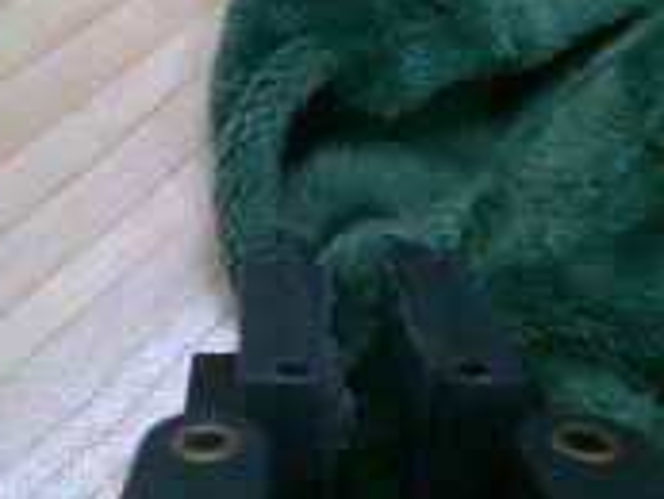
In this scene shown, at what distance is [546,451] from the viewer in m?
0.071

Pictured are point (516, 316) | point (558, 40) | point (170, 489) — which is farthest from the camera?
point (558, 40)

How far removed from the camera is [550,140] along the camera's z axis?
4.05 inches

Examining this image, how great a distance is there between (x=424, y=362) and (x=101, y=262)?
56mm

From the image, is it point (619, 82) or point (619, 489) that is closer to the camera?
point (619, 489)

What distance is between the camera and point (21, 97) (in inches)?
4.80

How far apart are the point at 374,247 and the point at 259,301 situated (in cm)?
1.8

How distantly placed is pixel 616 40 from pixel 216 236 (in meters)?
0.065

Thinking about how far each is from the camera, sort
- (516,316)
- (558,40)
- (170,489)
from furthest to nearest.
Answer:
(558,40), (516,316), (170,489)

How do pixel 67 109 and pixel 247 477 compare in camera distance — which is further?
pixel 67 109

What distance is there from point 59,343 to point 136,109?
0.125 feet

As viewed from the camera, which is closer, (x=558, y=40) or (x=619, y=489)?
(x=619, y=489)

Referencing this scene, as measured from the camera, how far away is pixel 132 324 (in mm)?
111

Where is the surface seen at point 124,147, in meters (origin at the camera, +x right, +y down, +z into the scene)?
(-0.031, -0.015, 0.122)

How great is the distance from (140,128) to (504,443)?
7.4cm

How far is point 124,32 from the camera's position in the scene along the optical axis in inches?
5.12

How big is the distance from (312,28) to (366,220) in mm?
28

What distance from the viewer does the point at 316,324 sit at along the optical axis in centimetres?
8.3

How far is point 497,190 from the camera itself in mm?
100

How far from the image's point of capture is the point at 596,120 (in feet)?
0.340

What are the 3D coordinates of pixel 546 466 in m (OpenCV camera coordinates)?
(0.017, 0.018, 0.069)

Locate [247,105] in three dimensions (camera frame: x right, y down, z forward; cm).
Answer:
(-1.0, -1.8, 10.2)

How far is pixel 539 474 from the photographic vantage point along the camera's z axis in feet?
0.223
